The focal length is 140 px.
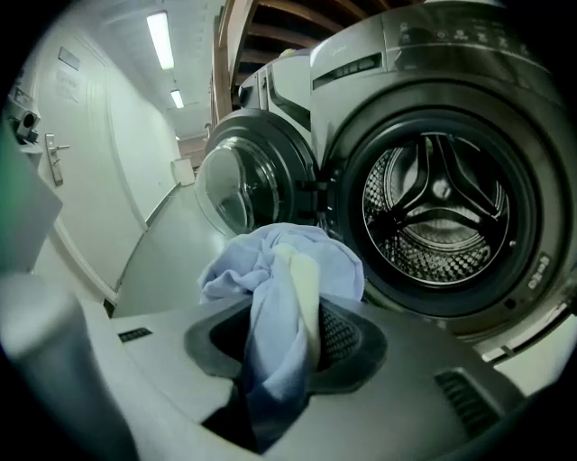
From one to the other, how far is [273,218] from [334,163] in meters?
0.21

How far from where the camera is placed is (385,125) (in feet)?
0.51

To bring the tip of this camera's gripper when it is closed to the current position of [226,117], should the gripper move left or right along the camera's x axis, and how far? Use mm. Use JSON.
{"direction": "left", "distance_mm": 170}

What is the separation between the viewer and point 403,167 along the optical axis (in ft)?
1.51

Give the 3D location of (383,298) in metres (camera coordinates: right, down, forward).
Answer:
(0.236, 0.173, 0.278)

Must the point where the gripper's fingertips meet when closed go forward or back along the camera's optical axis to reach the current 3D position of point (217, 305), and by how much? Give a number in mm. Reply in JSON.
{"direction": "back", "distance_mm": 42}

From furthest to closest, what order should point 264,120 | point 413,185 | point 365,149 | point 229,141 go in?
point 413,185 > point 229,141 > point 264,120 > point 365,149

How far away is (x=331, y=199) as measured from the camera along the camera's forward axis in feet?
1.06

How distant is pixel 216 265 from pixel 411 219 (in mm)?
729

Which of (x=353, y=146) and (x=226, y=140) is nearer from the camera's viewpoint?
(x=353, y=146)

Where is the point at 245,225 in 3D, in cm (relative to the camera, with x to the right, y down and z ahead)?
(-10.7, -0.9, 32.7)

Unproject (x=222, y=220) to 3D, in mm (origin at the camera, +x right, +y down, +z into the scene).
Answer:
(-198, -27, 379)

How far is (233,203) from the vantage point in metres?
0.32

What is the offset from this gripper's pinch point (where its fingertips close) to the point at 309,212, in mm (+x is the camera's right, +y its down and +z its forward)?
(59, -94, 232)

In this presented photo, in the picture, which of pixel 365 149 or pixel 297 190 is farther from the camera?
pixel 297 190

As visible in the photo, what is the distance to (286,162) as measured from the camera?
291mm

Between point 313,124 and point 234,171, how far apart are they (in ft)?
0.71

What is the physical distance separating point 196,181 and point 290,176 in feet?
0.98

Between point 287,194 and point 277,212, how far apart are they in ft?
0.20

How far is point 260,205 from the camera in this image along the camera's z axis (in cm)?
34.0

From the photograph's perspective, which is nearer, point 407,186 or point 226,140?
point 226,140

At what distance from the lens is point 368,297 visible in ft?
1.06

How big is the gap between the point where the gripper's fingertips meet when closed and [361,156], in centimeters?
26.0

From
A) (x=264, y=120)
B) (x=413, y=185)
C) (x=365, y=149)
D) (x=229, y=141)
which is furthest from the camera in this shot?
(x=413, y=185)

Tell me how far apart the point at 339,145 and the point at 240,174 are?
8.66 inches

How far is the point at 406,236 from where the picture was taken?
0.52 meters

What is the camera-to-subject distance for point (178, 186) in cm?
301.6
